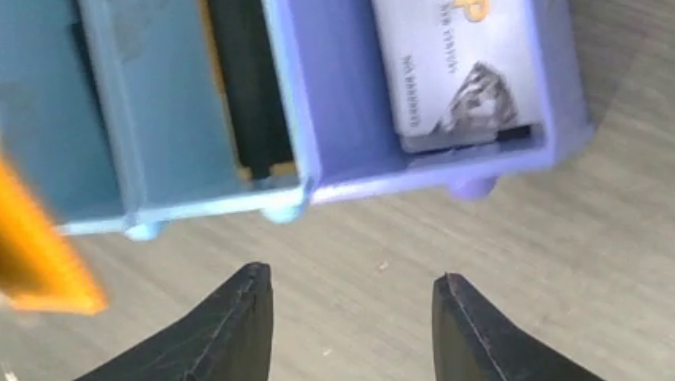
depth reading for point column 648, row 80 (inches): 9
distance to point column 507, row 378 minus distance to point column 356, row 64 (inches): -6
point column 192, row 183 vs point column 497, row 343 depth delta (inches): 7
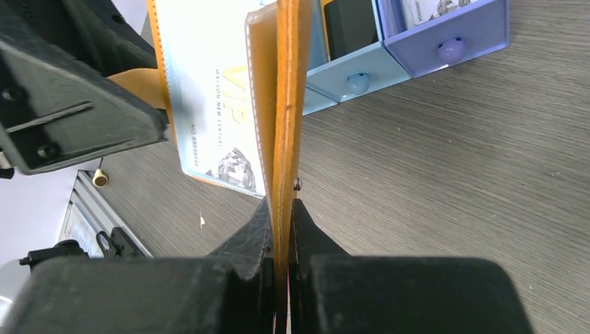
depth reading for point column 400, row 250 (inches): 11
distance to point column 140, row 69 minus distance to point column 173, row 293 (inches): 5
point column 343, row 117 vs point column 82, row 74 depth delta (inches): 7
